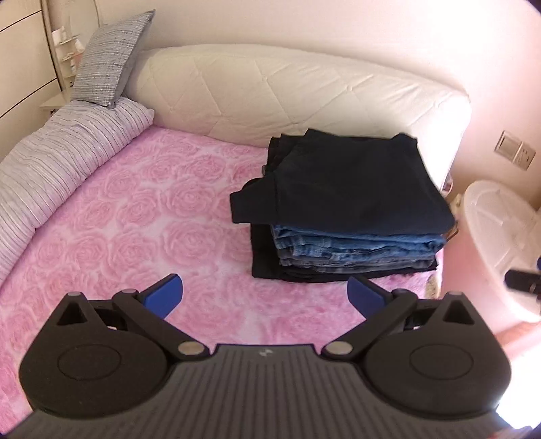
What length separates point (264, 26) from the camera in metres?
0.623

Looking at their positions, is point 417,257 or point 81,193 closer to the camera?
point 417,257

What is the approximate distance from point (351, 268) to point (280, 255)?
133 mm

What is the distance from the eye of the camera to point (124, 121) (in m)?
0.726

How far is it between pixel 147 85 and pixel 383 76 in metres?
0.775

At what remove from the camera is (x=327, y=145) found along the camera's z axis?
46.0 centimetres

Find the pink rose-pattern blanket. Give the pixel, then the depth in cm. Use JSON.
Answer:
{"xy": [135, 220], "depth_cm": 57.3}

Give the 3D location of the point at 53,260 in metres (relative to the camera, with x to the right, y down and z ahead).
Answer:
(-0.592, 0.125, 0.504)

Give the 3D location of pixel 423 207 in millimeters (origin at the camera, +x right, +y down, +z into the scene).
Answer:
(265, -14, 365)

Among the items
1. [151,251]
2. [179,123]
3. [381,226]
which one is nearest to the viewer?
[381,226]

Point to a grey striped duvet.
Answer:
(51,162)

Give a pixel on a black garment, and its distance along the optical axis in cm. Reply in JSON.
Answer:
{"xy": [352, 182], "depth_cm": 40.3}

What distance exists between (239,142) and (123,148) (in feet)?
1.472

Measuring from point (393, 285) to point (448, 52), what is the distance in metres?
0.630

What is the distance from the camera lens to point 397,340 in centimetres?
5.9

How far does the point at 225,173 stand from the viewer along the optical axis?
65.7cm

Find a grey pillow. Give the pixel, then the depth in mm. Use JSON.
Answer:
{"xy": [108, 57], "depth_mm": 671}

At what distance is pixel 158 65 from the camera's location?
0.725 m

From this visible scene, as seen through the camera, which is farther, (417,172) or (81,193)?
(81,193)

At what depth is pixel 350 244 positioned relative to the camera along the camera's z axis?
1.245 ft

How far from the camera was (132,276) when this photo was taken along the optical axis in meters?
0.472
